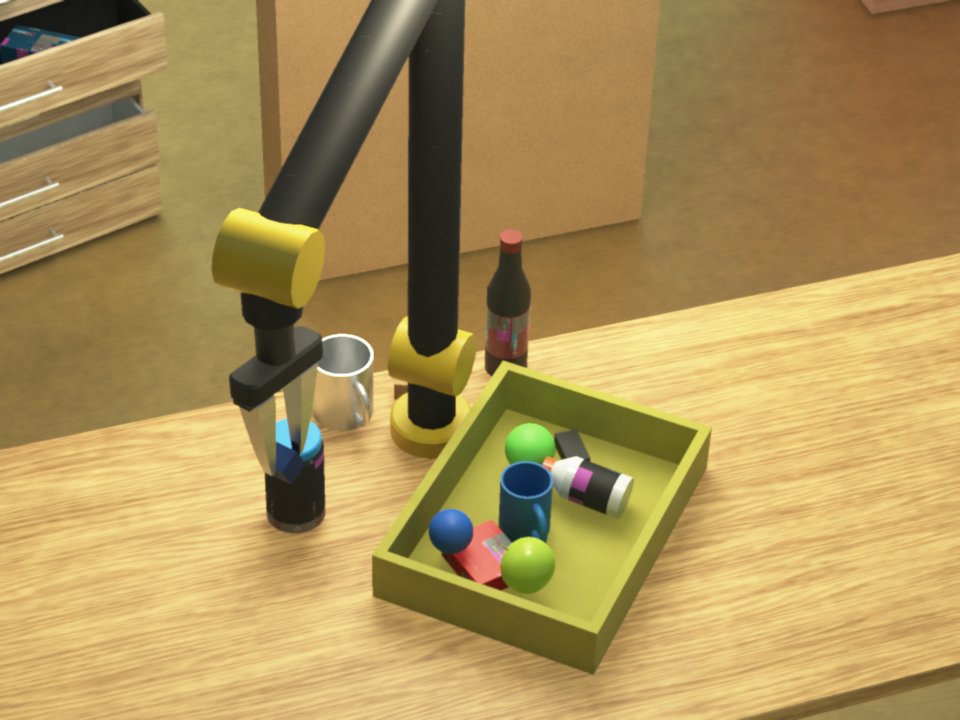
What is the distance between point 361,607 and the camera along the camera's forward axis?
2959mm

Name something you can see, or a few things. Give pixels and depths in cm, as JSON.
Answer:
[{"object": "cube", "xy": [287, 463], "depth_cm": 264.6}, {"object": "bottle", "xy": [508, 307], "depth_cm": 319.3}]

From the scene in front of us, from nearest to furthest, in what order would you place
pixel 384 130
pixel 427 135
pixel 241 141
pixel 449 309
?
pixel 427 135
pixel 449 309
pixel 384 130
pixel 241 141

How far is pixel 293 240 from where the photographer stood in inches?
96.63

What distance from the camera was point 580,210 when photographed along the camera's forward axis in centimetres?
458.7

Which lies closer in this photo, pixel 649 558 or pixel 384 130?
pixel 649 558

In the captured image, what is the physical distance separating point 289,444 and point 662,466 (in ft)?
1.70

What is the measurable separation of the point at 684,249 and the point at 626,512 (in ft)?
5.15

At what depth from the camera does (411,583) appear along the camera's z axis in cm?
292.5

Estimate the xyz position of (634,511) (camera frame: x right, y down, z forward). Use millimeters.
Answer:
(202, 198, 3093)

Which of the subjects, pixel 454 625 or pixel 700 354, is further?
pixel 700 354

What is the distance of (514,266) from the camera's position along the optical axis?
3165 millimetres

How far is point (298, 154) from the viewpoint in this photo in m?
2.52

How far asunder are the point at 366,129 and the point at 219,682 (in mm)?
732

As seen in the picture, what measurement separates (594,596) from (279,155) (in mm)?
1548

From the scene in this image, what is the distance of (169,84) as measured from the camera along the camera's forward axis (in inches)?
195.15

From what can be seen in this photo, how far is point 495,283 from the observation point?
3188mm

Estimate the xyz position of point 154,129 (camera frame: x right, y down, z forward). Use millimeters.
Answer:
(-615, -436, 4479)
